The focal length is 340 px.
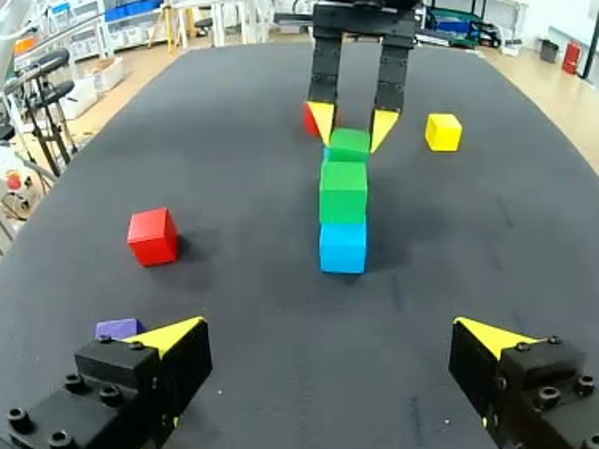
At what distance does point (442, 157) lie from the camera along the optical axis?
0.33 m

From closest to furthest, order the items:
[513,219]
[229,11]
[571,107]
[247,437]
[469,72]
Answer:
[247,437] < [513,219] < [469,72] < [571,107] < [229,11]

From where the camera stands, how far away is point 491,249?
23.5cm

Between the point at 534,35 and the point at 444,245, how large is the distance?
5.06 meters

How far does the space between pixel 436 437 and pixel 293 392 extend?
8.4cm

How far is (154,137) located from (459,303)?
38.0 cm

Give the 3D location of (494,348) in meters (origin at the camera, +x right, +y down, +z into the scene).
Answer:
(0.052, 0.035, 0.075)

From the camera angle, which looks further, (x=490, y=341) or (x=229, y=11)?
(x=229, y=11)

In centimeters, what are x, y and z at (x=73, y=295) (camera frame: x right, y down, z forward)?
(-18.6, 6.0, 22.5)

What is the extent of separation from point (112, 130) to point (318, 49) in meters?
0.34

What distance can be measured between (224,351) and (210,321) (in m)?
0.03

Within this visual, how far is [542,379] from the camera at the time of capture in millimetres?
56

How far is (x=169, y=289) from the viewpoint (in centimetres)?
22.9

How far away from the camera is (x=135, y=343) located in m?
0.08

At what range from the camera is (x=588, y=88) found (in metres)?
2.58

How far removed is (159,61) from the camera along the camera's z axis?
3.20m

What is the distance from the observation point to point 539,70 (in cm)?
280.8

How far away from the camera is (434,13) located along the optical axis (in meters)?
3.05

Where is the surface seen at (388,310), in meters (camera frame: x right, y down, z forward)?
(0.057, 0.056, 0.208)

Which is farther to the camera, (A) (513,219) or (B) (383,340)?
(A) (513,219)

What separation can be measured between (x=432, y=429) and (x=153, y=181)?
322 millimetres

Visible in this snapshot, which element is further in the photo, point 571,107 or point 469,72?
point 571,107

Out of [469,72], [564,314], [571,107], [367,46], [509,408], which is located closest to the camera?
[509,408]
